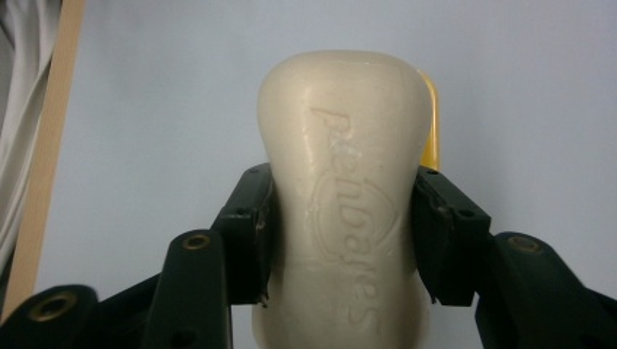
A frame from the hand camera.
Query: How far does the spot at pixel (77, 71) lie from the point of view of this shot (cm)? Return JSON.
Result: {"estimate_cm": 22.8}
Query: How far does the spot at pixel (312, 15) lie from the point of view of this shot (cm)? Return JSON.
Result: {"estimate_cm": 23.8}
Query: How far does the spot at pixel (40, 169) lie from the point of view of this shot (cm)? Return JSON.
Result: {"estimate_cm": 21.7}
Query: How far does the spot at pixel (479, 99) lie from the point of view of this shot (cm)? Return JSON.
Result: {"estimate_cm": 23.1}
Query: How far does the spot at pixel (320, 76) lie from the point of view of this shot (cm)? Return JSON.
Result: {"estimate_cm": 7.2}
